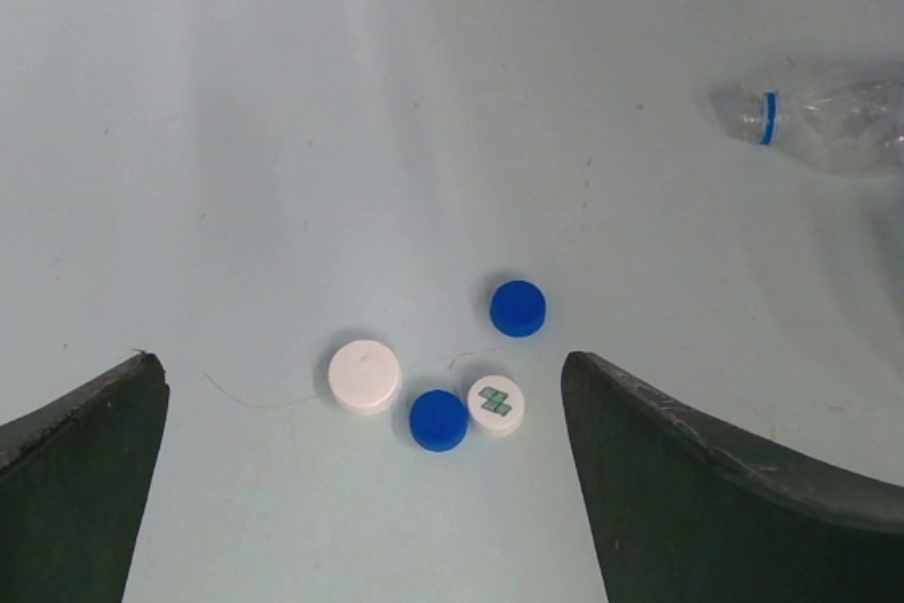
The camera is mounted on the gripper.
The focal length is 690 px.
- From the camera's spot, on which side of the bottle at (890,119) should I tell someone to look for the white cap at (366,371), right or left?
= left
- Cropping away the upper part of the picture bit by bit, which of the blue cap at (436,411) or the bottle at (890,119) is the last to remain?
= the blue cap
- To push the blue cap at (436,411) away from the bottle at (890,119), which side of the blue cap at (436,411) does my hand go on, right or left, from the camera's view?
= right
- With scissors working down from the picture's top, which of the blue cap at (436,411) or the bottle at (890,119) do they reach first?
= the bottle
